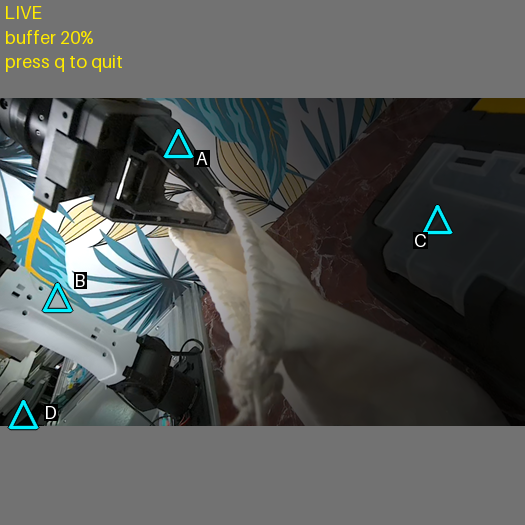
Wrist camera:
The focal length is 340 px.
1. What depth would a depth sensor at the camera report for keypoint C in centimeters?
23.3
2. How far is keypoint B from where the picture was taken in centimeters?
46.0
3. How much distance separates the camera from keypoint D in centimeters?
137.2
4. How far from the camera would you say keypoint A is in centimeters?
21.5
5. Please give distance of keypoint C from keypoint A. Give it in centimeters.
18.1
